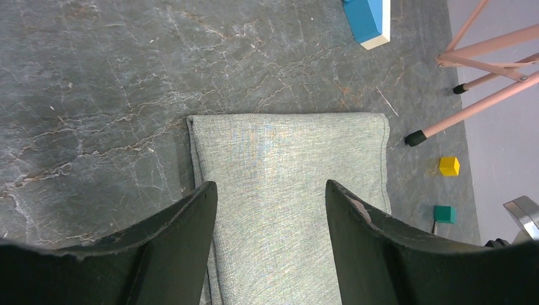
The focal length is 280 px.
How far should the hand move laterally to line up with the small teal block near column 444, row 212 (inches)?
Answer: right: 11.6
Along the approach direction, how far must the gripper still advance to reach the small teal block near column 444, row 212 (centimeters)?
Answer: 13.5
